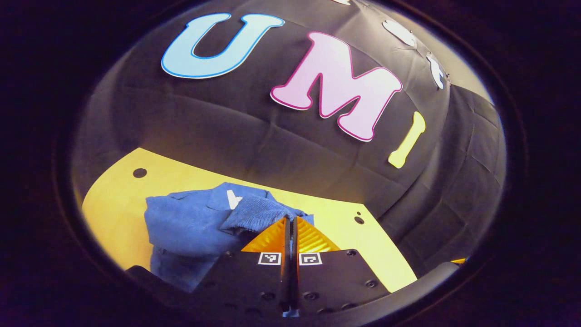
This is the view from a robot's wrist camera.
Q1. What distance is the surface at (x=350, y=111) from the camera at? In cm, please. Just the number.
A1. 36

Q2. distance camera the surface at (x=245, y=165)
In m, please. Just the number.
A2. 0.45

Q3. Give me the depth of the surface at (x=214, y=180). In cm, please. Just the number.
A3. 44

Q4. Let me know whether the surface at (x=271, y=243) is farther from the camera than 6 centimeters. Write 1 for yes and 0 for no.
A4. 1

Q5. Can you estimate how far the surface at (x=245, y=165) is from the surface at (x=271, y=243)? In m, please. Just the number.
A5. 0.38

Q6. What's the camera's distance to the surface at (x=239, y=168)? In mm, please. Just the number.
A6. 452

